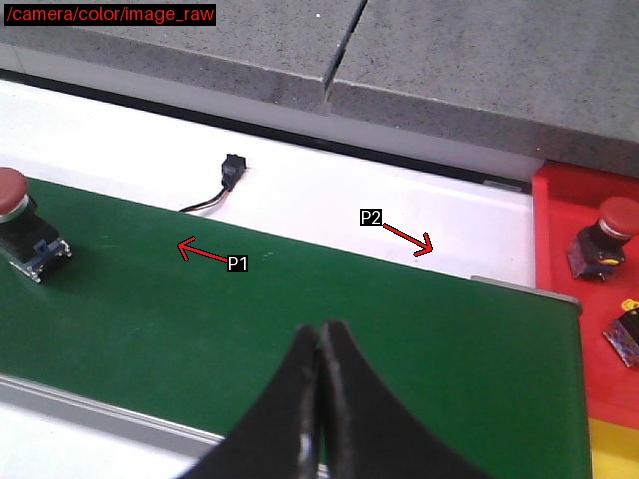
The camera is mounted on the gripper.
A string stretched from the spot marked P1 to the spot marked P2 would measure 22.8 centimetres.
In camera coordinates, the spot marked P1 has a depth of 36.1 centimetres.
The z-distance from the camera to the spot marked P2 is 45.7 centimetres.
